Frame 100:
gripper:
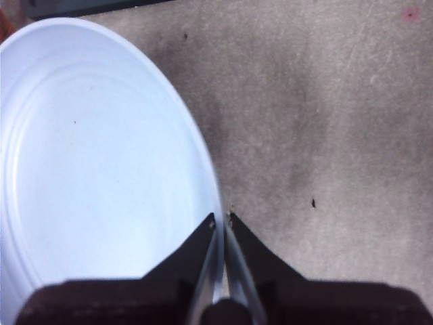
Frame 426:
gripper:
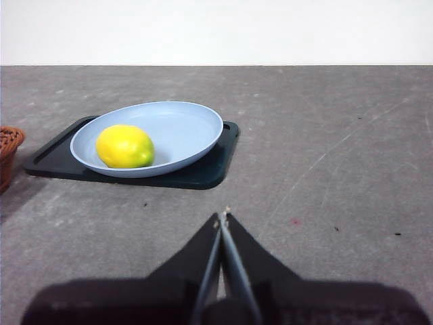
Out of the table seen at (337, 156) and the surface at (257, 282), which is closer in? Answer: That's the surface at (257, 282).
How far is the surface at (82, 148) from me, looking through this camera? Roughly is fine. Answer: The surface at (82, 148) sits about 40 centimeters away.
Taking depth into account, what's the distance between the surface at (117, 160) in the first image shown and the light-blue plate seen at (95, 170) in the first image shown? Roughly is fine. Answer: Estimated: 2 centimeters.
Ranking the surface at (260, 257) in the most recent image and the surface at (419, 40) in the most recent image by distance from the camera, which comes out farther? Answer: The surface at (419, 40) in the most recent image, it's more distant.
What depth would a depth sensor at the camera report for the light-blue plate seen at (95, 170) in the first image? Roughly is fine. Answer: Close to 18 centimeters.
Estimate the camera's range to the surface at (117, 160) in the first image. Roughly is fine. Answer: About 18 centimeters from the camera.
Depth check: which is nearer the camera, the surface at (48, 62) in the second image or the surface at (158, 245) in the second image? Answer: It looks like the surface at (158, 245) in the second image is nearer.
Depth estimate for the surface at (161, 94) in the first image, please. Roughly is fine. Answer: The camera is 15 centimeters from the surface at (161, 94) in the first image.
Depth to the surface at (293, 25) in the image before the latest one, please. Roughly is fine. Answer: Approximately 22 centimeters.
